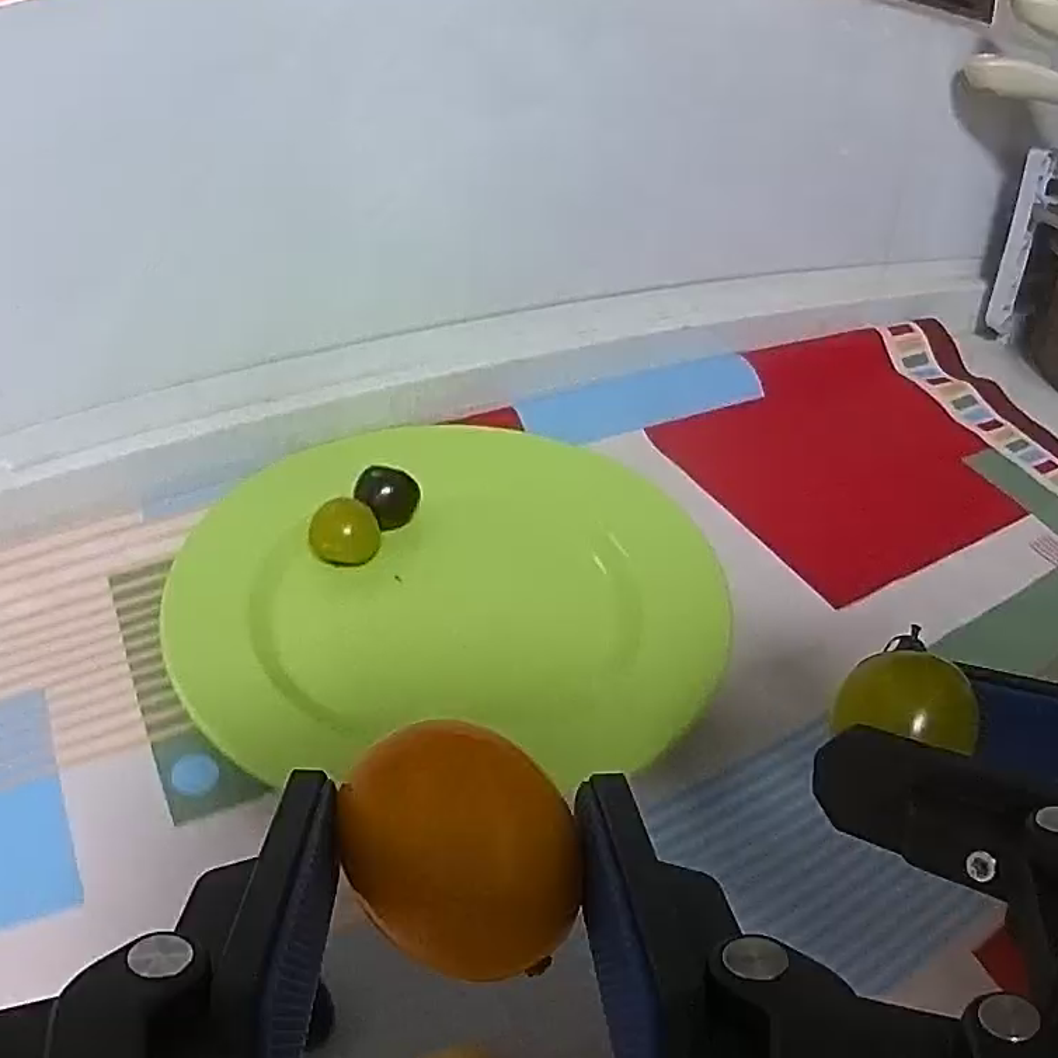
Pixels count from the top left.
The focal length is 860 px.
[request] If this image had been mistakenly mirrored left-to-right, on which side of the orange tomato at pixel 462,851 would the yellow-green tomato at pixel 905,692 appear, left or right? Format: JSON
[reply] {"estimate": "left"}
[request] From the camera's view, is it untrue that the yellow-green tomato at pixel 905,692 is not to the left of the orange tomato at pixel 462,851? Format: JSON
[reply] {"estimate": "no"}
